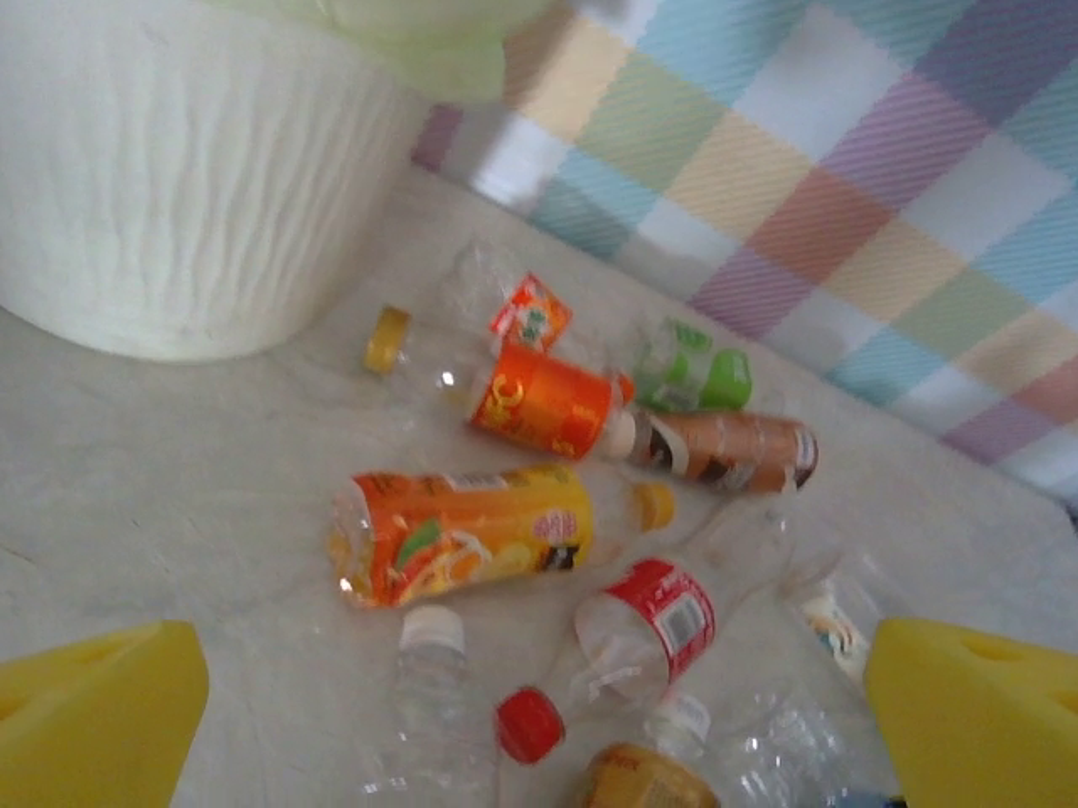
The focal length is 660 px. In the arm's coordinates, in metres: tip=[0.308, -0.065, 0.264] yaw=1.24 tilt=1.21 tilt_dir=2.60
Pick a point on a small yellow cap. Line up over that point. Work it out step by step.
Small yellow cap: at (394, 320)
Going straight down, the gripper lands: below the image
Offset right in the image: about 0.013 m
Offset up in the image: about 0.256 m
Image right, in the arm's axes = (cos(yaw), sin(yaw)) = (cos(1.24), sin(1.24)) = (0.325, 0.946)
Image up, in the arm's axes = (-sin(yaw), cos(yaw)) = (-0.946, 0.325)
Move = offset right * image right + offset up * image up = 0.013 * (0.325, 0.946) + 0.256 * (-0.946, 0.325) = (-0.238, 0.095) m
Goal = tip + move = (0.308, -0.065) + (-0.238, 0.095) = (0.070, 0.030) m
Distance to move = sqrt((-0.238)^2 + 0.095^2) = 0.256 m
Already lined up (within 0.02 m)? 0.256 >= 0.02, so no
